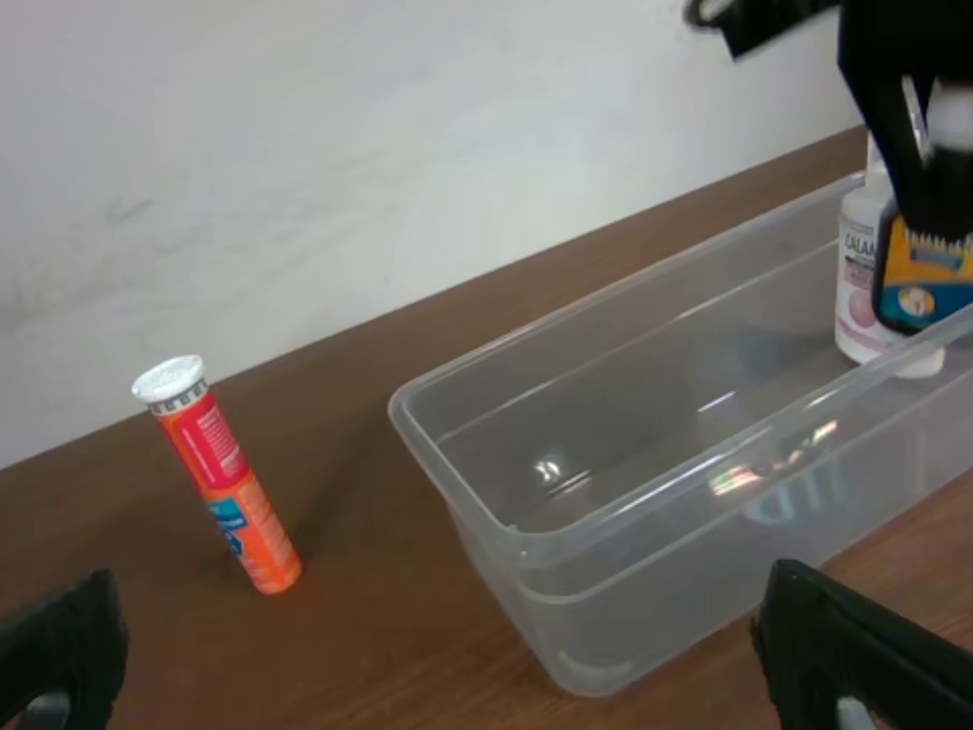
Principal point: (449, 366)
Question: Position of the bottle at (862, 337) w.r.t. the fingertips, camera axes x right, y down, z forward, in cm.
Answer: (23.7, -5.0, 27.7)

